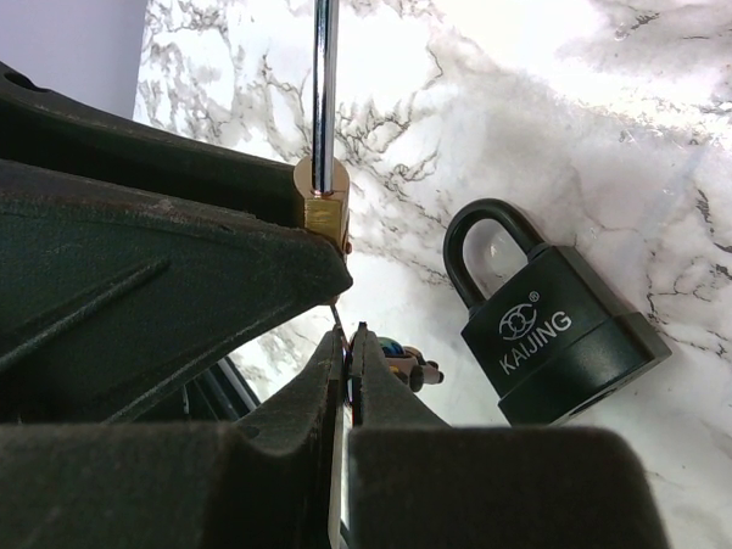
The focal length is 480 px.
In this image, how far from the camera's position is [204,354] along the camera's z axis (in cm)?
10.3

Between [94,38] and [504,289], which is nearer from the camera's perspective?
[504,289]

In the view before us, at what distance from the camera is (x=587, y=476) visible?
0.102 feet

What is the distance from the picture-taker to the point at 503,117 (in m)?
0.19

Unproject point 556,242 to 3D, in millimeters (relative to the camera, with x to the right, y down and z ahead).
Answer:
(72, -12, 180)

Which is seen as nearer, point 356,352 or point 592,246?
point 356,352

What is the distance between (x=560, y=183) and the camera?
0.18 meters

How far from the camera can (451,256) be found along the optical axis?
0.653 feet

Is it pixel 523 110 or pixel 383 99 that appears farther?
pixel 383 99

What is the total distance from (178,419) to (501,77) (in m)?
0.37

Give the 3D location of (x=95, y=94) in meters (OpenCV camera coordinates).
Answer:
(-0.292, -0.194, 0.517)

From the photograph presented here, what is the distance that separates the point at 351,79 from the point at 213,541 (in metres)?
0.26

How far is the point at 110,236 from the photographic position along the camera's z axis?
0.292ft

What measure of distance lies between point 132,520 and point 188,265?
7.0cm

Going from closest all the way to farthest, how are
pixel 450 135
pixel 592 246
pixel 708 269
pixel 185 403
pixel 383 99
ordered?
pixel 708 269
pixel 592 246
pixel 450 135
pixel 383 99
pixel 185 403

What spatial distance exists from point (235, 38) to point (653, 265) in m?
0.32

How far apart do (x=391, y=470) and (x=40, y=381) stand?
0.10 m

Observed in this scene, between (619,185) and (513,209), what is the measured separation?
36 millimetres

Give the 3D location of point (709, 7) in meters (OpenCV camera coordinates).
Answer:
(0.103, -0.080, 0.141)

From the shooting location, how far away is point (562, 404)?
14.9 cm

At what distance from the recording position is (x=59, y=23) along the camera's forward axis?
469 millimetres

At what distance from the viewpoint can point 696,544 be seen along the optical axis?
15.0 centimetres

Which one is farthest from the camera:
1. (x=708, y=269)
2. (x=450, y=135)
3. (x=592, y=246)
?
(x=450, y=135)
